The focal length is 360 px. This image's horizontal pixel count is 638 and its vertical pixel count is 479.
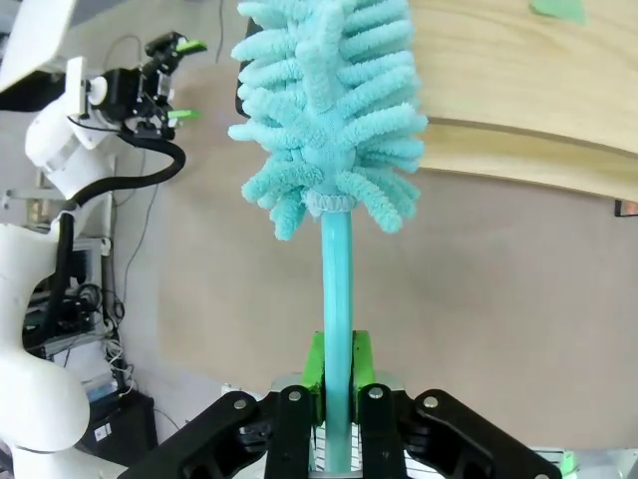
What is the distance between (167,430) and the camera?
6.234ft

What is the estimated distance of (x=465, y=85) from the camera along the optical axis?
165 mm

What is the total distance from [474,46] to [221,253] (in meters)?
0.540

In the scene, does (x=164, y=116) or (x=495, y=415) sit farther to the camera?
(x=495, y=415)

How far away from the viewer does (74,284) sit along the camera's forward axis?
1665 millimetres

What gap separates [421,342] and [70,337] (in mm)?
1955

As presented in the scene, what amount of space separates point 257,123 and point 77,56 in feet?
9.498

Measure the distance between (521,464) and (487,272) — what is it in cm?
45.6

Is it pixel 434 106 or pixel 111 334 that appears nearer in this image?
pixel 434 106

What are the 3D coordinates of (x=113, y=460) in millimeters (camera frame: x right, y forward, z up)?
(-1170, 1572, -1210)

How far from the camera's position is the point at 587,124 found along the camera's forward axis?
14.4cm

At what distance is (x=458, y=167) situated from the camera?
1.100ft

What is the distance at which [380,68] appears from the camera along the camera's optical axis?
0.322 ft

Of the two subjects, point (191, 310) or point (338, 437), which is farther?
point (191, 310)

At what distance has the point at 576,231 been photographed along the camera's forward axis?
429 mm

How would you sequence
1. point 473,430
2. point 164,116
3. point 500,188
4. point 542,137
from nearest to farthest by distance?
point 473,430 < point 542,137 < point 164,116 < point 500,188

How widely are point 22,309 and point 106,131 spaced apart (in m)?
0.271

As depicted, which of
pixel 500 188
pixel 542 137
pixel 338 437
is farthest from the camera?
pixel 500 188

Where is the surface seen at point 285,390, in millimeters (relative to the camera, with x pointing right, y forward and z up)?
(-10, 106, -44)

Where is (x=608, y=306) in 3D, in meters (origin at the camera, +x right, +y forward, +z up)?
(0.444, 0.415, -0.088)

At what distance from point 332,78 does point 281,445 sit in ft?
0.336

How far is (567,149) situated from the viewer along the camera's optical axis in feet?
0.968

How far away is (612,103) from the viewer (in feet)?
0.450
